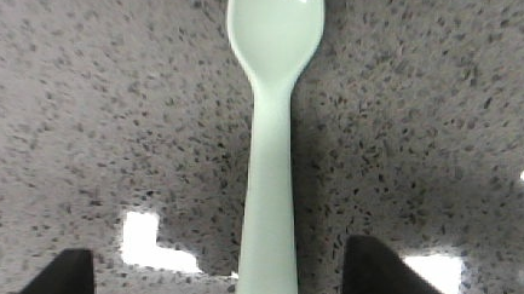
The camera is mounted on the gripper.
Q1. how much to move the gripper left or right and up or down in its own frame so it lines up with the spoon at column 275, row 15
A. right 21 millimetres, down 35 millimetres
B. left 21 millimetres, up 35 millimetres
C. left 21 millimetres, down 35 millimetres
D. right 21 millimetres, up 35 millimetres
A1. D

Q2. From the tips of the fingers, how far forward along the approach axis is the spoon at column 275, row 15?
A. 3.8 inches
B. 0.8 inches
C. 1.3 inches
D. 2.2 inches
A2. A

